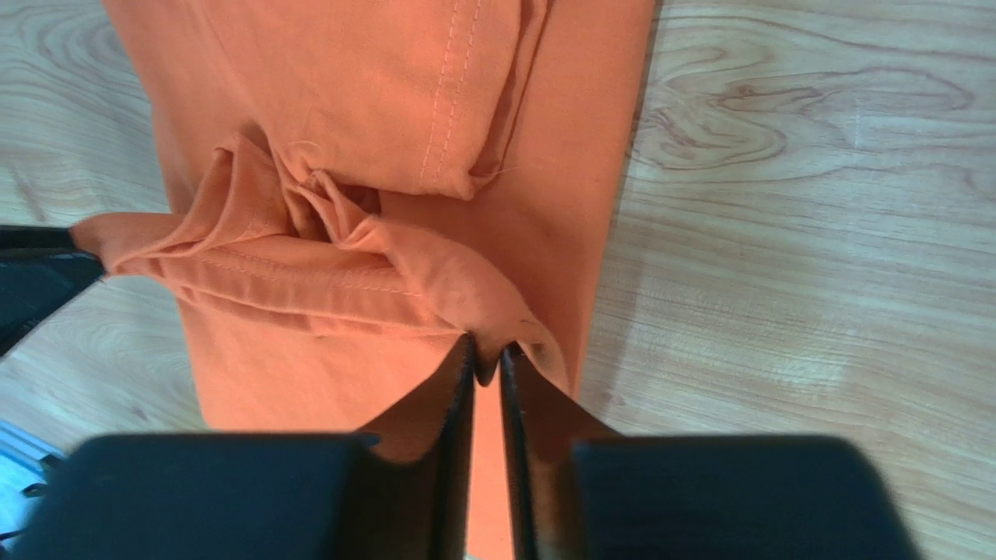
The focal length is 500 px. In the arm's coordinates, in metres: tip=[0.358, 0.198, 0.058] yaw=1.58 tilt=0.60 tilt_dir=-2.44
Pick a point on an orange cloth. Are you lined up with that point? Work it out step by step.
Orange cloth: at (392, 133)
Spot straight below the gripper: (529, 289)
Offset right in the picture ≈ -0.045 m
Offset up in the picture ≈ 0.053 m
Picture right, in the arm's axes = (cos(yaw), sin(yaw)) = (cos(1.58), sin(1.58)) = (-0.009, 1.000)
Picture up, in the arm's axes = (-sin(yaw), cos(yaw)) = (-1.000, -0.009)
Move = offset right · picture right + offset up · picture up = -0.045 · (-0.009, 1.000) + 0.053 · (-1.000, -0.009) = (-0.053, -0.045) m
New position = tip + move = (0.358, 0.198) + (-0.053, -0.045) = (0.305, 0.153) m
Length of the move = √((-0.053)² + (-0.045)²) = 0.070 m
Lined up (within 0.02 m)? 0.070 ≥ 0.02, so no
